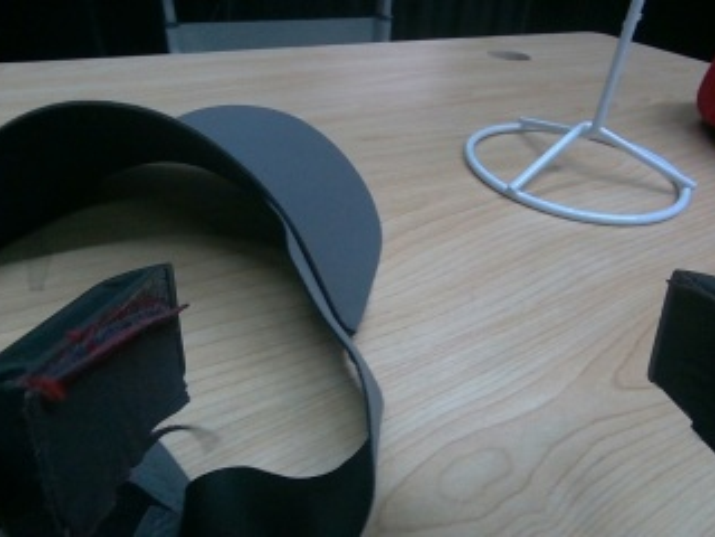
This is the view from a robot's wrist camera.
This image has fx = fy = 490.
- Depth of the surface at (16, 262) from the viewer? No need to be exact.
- Around 20 centimeters.
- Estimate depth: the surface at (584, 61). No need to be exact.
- Around 54 centimeters.
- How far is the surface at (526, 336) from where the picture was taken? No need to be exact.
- Around 18 centimeters.
